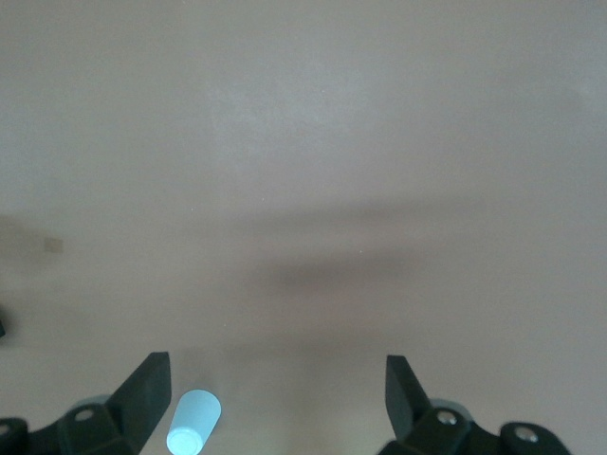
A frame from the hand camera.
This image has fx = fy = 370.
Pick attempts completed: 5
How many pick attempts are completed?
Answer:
5 pick attempts
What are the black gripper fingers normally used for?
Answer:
Grasping and holding objects
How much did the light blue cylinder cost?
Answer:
The photo can't show what the light blue cylinder cost.
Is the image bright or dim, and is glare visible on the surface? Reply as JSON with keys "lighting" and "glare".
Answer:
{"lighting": "dim", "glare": true}
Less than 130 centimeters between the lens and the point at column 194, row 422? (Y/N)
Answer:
Y
